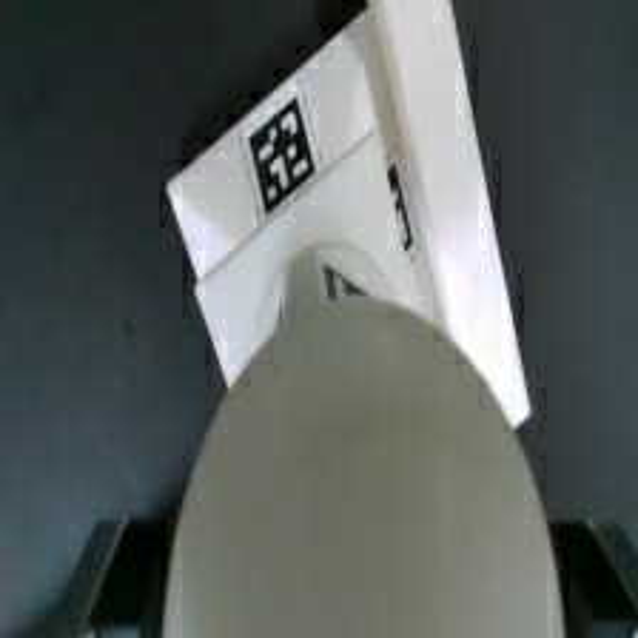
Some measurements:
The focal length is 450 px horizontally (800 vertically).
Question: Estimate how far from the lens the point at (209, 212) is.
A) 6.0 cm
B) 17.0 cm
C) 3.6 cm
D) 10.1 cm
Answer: B

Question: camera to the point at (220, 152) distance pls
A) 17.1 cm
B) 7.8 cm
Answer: A

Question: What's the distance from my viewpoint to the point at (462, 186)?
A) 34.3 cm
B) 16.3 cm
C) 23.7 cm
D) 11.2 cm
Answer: B

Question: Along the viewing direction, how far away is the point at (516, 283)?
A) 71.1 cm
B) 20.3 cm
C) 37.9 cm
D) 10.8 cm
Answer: B

